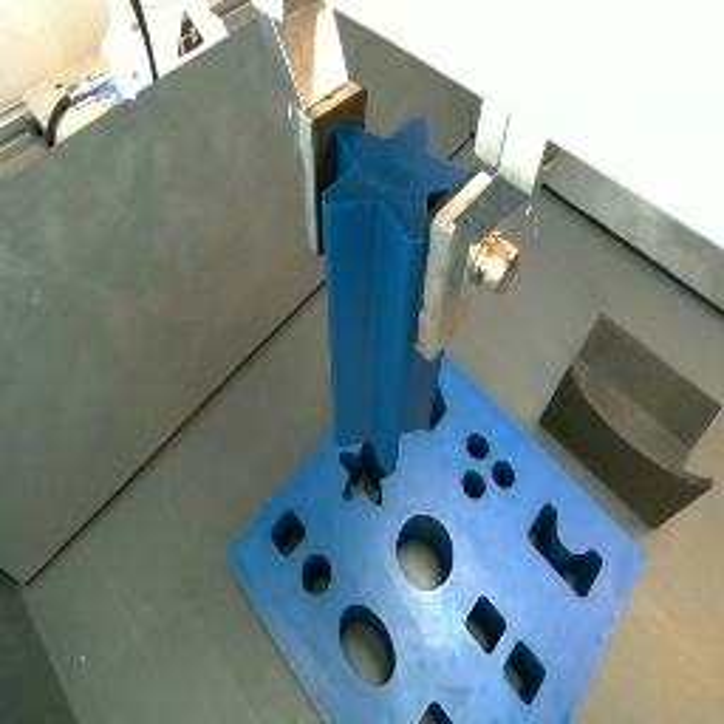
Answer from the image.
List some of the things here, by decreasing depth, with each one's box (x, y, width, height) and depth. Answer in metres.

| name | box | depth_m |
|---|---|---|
| dark gray curved block | [540, 317, 178, 209] | 0.432 |
| blue board with holes | [229, 356, 413, 368] | 0.325 |

